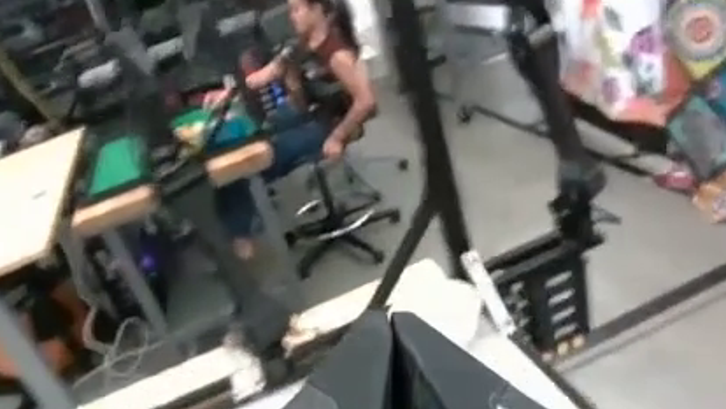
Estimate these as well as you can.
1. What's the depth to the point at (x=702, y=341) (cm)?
195.4 cm
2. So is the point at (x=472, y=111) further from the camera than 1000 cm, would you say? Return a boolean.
false
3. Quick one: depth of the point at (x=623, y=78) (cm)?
316.6 cm
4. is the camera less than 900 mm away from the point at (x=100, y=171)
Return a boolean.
false
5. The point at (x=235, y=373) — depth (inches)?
37.4 in
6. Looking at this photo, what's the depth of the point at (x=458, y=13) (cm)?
488.6 cm
